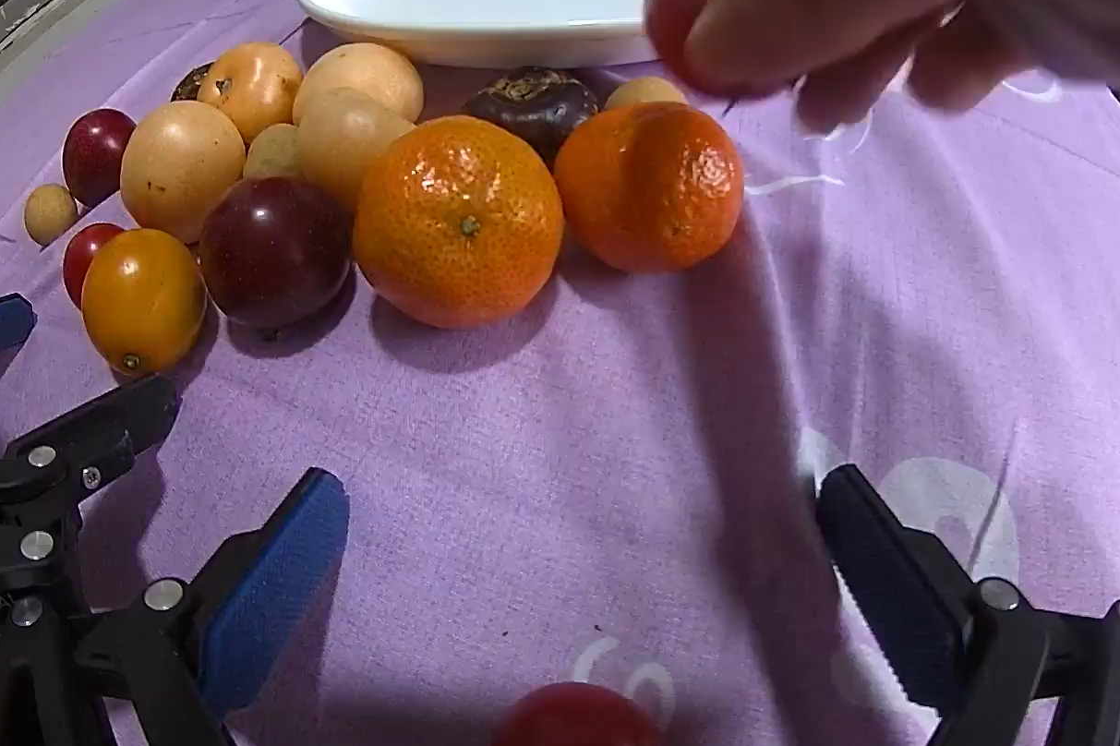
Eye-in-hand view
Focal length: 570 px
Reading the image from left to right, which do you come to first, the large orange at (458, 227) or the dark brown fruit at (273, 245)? The dark brown fruit.
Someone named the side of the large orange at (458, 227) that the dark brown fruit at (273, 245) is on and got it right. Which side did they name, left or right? Left.
